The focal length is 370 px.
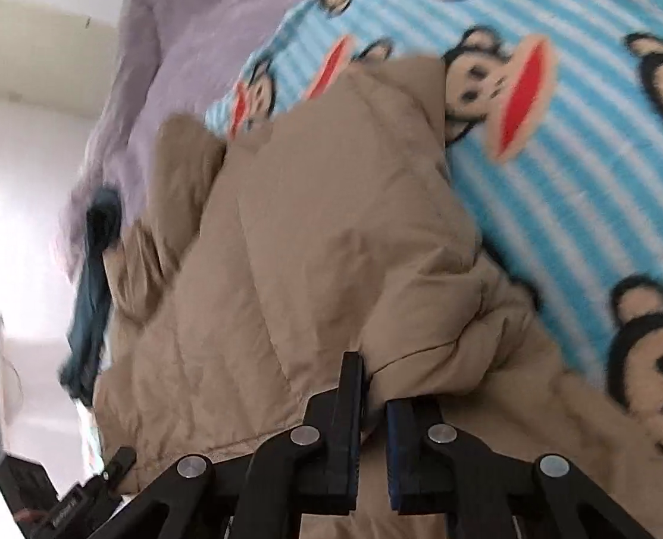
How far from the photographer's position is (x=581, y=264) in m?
0.114

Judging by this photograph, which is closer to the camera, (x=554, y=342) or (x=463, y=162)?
(x=554, y=342)

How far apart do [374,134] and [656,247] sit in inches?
4.88

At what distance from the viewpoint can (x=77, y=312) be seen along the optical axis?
68.0cm

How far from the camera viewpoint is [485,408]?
102 mm

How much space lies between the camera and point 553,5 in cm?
12.2

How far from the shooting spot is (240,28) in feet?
1.190

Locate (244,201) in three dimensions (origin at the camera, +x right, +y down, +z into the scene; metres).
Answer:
(-0.051, -0.040, 0.208)

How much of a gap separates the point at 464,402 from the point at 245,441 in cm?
12.8

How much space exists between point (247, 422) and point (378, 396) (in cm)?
10.8

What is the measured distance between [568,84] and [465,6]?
0.089 m

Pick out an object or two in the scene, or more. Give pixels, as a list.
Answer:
- monkey-print blanket (646,14)

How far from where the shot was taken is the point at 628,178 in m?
0.101

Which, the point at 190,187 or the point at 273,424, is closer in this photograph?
the point at 273,424

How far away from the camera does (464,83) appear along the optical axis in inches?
6.38

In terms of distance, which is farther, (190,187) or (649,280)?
(190,187)

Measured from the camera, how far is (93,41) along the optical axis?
1.511 m

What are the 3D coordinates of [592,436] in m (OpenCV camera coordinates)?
(0.085, 0.057, 0.090)
